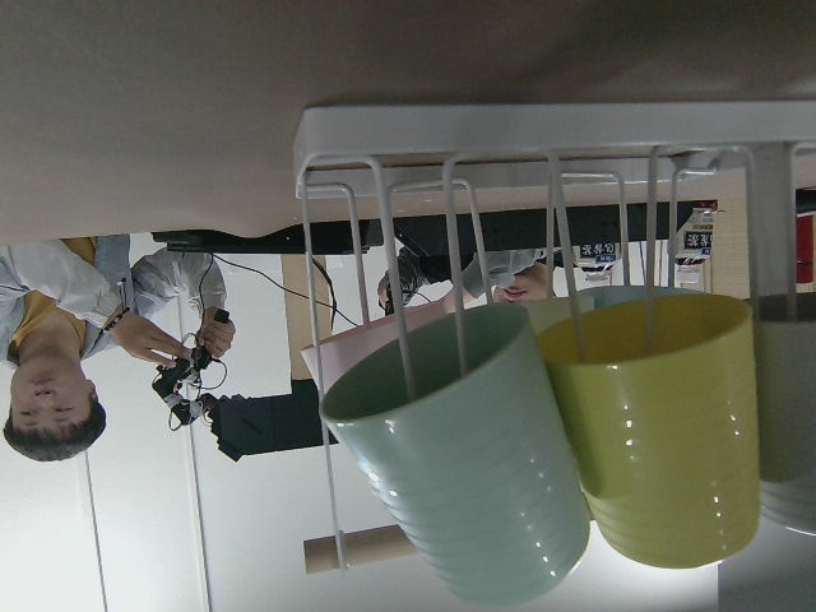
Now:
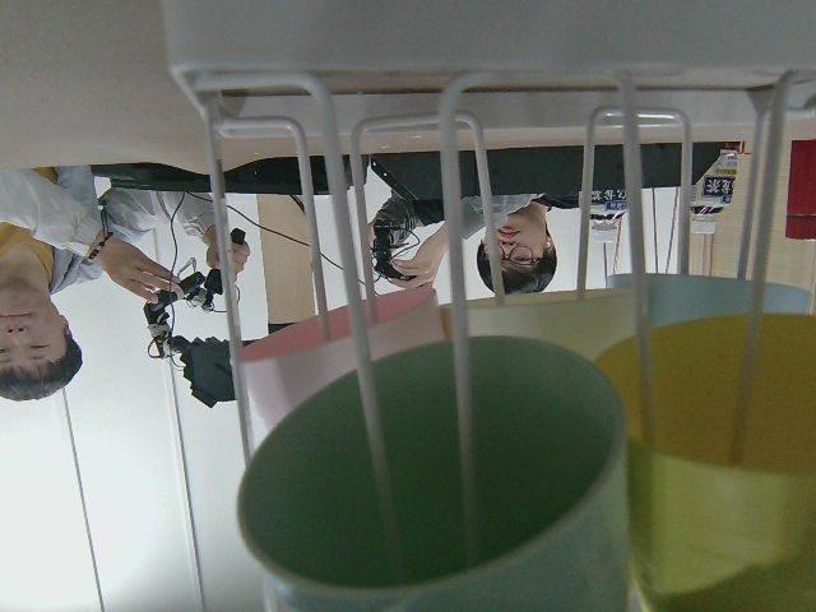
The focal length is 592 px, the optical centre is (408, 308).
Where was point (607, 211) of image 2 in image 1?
[597, 263]
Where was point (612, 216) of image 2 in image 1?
[602, 267]
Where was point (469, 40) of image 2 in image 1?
[456, 136]
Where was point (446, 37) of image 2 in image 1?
[445, 135]
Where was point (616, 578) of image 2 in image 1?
[548, 422]
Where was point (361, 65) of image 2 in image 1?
[402, 150]
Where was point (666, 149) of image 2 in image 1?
[643, 208]
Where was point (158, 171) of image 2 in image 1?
[210, 237]
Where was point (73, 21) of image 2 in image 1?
[239, 129]
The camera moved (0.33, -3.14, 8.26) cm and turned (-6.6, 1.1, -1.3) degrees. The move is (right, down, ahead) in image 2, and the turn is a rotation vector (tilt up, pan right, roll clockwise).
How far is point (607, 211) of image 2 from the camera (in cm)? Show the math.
Same point in image 1: (597, 263)
Lens distortion: small
Corrected for the turn = (597, 263) rotated by (6.6, -1.1, 1.3) degrees = (589, 198)
Parallax in x = 589 - 607 = -18 px
Pixels from centre = 589 - 408 = 181 px
Depth = (focal length × move right - pixels from centre × move ahead) / parallax = (592 × 0.33 - 181 × 8.26) / (-18) = (195.36 - 1495.06) / (-18) = -1299.7 / (-18) = 72.2 cm
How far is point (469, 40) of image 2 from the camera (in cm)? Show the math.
Same point in image 1: (456, 136)
Lens distortion: small
Corrected for the turn = (456, 136) rotated by (6.6, -1.1, 1.3) degrees = (451, 61)
Parallax in y = 61 - 40 = 21 px
Pixels from centre = 61 - 308 = -247 px
Depth = (focal length × move down - pixels from centre × move ahead) / parallax = (592 × (-3.14) - (-247) × 8.26) / 21 = (-1858.88 - (-2040.22)) / 21 = 181.34 / 21 = 8.6 cm
